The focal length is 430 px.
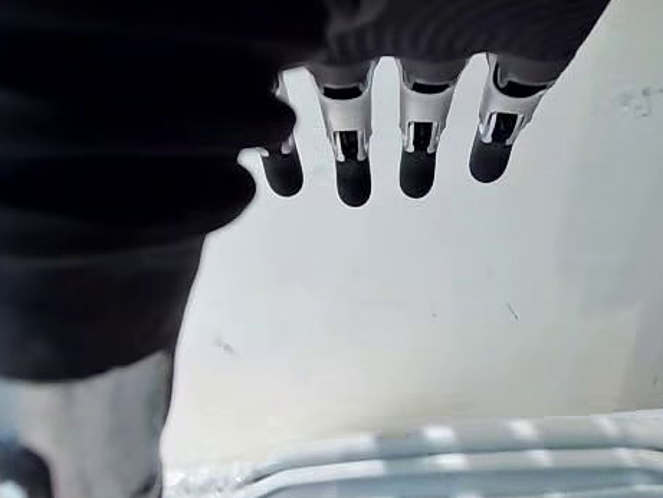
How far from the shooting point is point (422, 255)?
565 millimetres

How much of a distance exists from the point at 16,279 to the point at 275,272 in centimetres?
55.1

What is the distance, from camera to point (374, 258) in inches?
22.69

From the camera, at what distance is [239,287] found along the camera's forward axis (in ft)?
2.02

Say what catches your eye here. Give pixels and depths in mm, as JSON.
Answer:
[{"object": "black ribbed cover", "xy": [101, 16], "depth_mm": 45}]

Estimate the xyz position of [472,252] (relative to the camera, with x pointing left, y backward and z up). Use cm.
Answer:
(-18.2, -55.4, -0.5)

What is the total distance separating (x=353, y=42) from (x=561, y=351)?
0.60m

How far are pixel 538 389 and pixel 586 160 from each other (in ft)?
1.01

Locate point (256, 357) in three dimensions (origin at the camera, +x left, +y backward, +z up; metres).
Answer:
(0.108, -0.638, -0.158)

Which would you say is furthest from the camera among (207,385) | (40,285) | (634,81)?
(207,385)

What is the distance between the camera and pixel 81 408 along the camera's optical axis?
0.209 feet

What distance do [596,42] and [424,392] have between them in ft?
1.58

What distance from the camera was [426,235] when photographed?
0.56 metres

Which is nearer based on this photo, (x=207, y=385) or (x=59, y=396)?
(x=59, y=396)

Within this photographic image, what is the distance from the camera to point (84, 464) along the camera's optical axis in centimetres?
6.7

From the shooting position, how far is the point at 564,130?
1.647ft

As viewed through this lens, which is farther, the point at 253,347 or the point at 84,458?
the point at 253,347

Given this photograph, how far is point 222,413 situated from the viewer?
66.7cm
